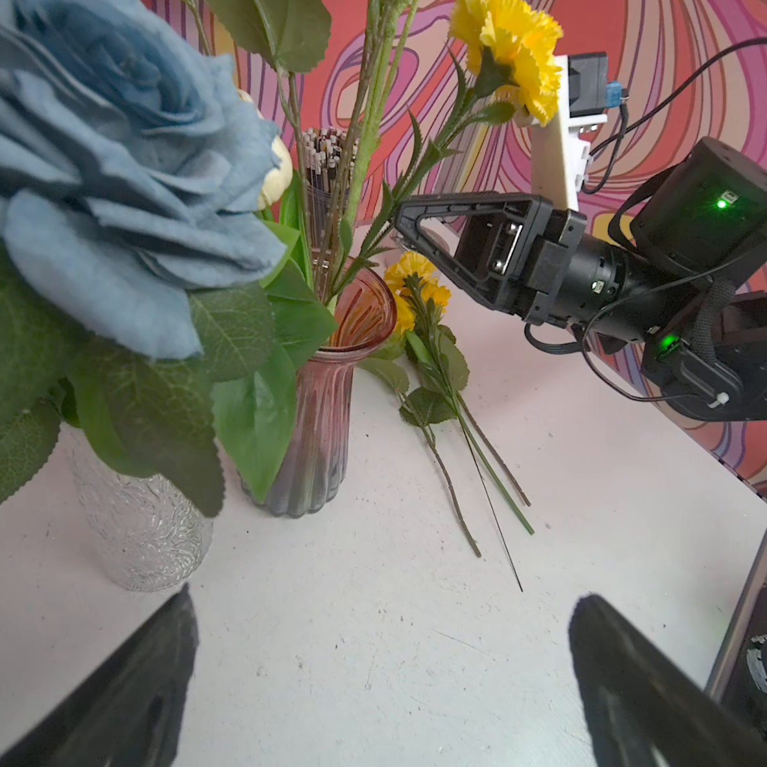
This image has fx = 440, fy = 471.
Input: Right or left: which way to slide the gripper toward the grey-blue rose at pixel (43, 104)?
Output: I'm going with left.
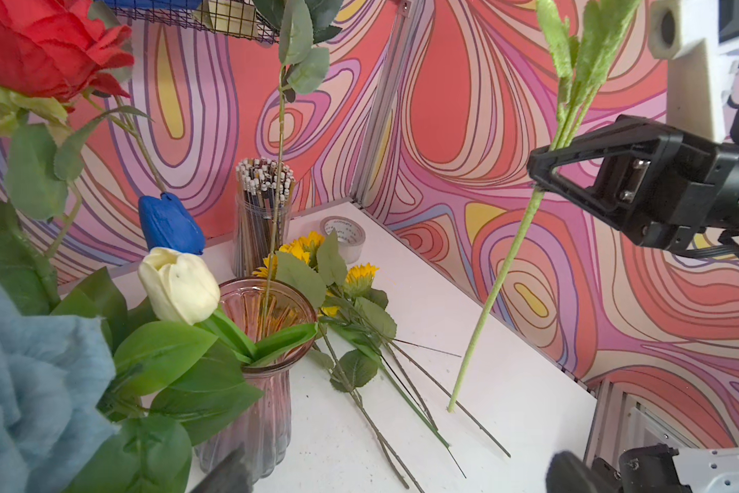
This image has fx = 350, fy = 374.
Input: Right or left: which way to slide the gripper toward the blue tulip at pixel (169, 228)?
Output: I'm going with left.
